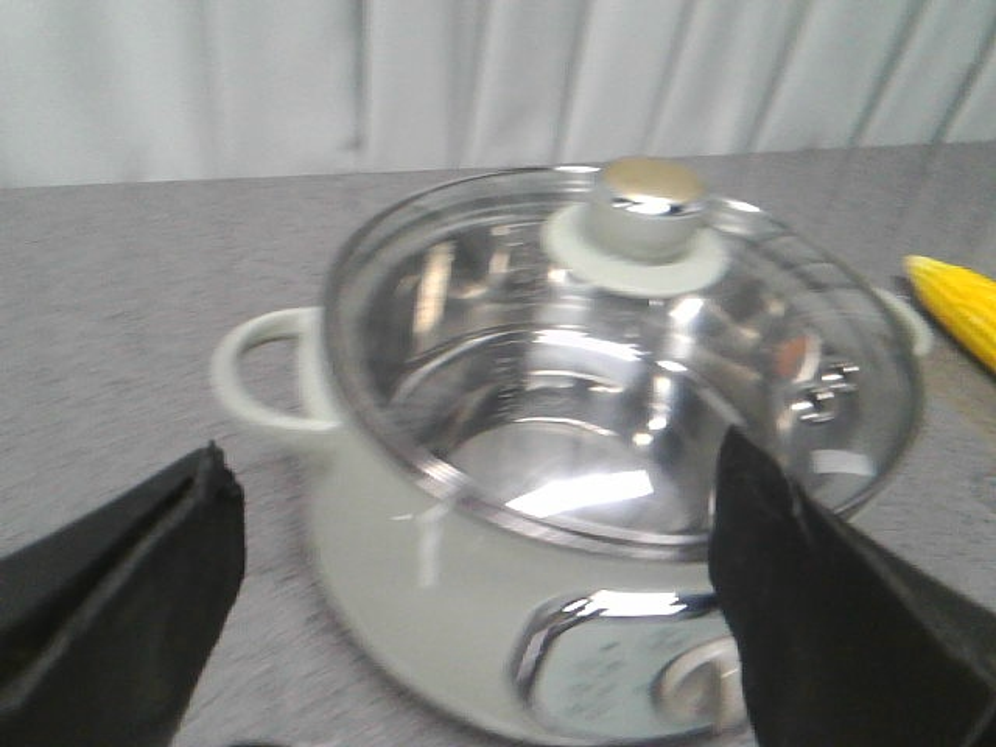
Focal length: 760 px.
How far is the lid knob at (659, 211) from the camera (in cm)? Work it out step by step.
Physical size ≈ 4.0 cm
Edges: (592, 195), (701, 222)
Size in the image = √((701 − 592)² + (222 − 195)²) = 112 px
Distance = focal length × physical size / size in the image = 760 × 4.0 / 112 = 27.1 cm
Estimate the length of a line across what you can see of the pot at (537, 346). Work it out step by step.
Physical size ≈ 21.6 cm
Edges: (396, 677), (693, 175)
Size in the image = √((693 − 396)² + (677 − 175)²) = 583 px
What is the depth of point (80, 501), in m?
0.373
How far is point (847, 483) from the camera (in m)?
0.255
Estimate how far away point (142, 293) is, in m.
0.508
